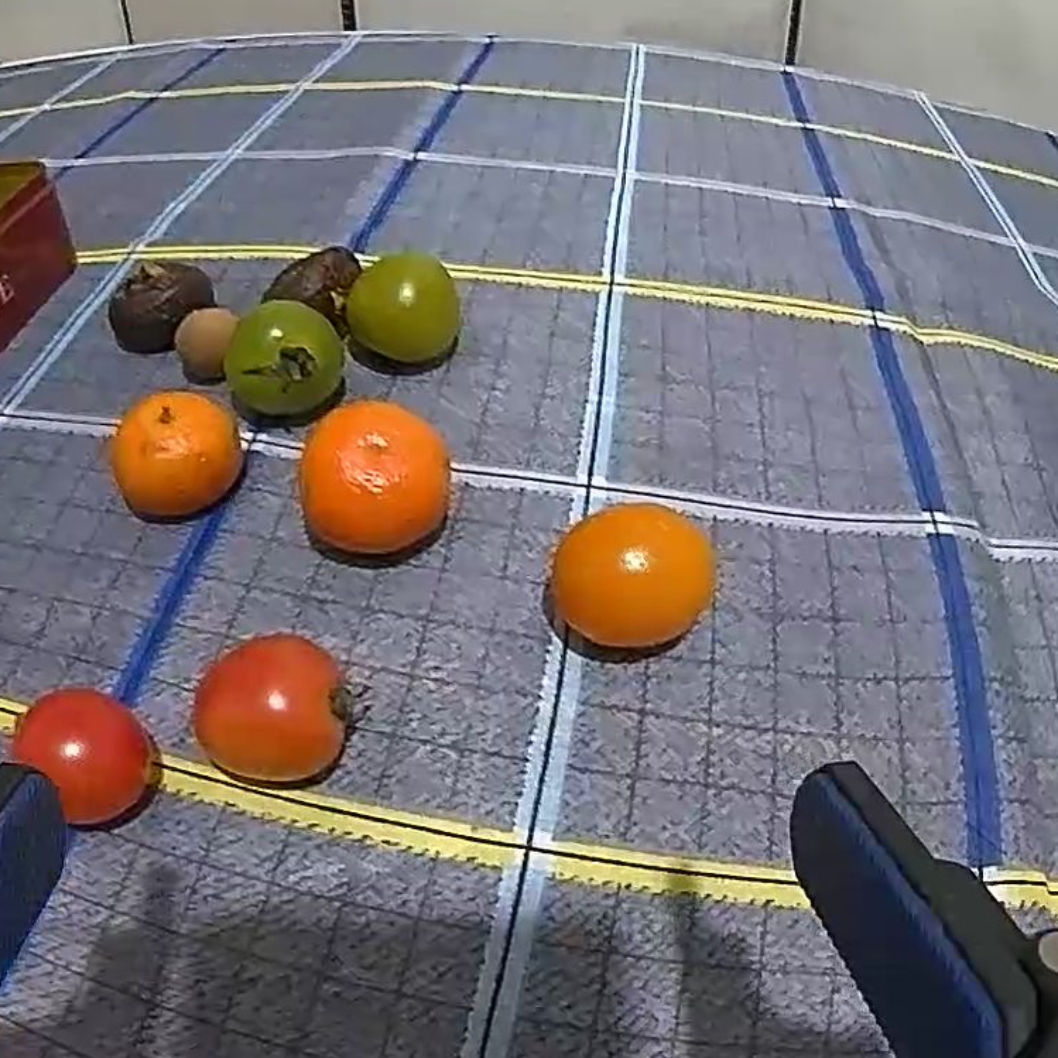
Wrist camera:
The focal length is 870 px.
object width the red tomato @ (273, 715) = 34 millimeters
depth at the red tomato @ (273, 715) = 172 millimeters
